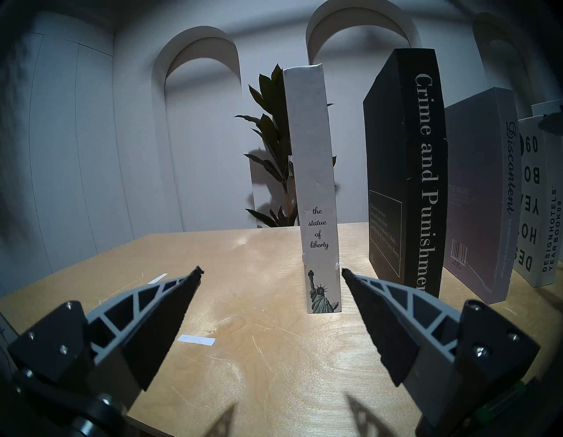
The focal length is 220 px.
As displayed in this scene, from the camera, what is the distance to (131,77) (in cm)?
158.3

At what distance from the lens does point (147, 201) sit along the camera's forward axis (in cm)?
178.7

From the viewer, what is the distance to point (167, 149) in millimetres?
1807

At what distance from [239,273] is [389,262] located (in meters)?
0.25

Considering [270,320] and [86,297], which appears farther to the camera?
[86,297]

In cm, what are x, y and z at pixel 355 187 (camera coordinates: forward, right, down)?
(162.5, 61.1, -23.2)

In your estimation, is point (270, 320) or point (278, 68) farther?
point (278, 68)

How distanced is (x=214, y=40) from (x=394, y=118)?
207.4 cm

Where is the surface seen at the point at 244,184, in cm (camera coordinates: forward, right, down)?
(177.4, -26.3, -27.2)

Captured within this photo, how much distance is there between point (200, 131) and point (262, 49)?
81.5 cm

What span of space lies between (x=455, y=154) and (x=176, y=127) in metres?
2.04

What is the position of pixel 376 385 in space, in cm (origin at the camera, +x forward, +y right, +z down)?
(14.3, 7.7, 13.0)

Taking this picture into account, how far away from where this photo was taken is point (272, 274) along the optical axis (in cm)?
36.3

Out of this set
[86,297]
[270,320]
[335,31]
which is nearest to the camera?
[270,320]

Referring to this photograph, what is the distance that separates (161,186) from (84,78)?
110.1 centimetres

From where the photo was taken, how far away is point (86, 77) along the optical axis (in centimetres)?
133.0

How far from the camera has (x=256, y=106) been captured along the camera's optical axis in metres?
1.47

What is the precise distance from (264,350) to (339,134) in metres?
1.65

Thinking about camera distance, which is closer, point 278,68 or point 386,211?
point 386,211

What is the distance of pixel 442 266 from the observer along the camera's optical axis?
0.627 feet

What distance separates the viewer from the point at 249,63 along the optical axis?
141.6cm

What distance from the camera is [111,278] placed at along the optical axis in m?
0.40

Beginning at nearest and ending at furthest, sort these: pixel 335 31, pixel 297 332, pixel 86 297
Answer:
pixel 297 332 → pixel 86 297 → pixel 335 31
